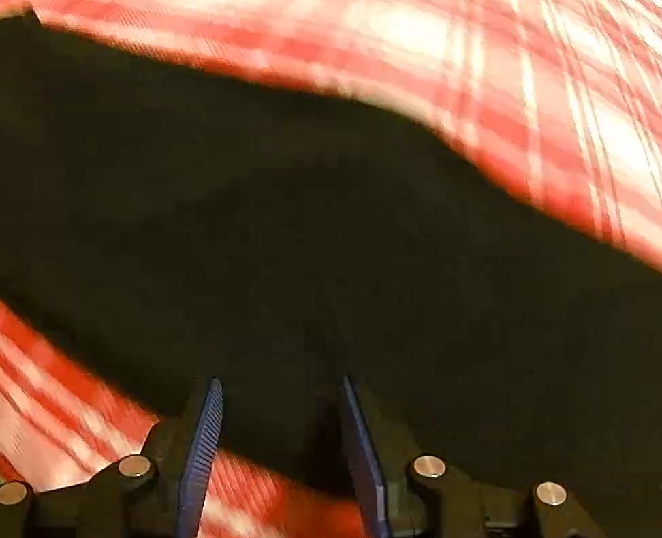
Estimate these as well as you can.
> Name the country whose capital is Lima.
Peru
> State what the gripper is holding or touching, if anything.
The gripper's jaws are open and it doesn't appear to be holding anything.
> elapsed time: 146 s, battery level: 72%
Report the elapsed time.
146 s
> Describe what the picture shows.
A gripper with two open jaws is positioned over a piece of black fabric lying on a red and white plaid cloth.
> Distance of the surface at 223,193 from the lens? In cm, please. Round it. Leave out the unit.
17
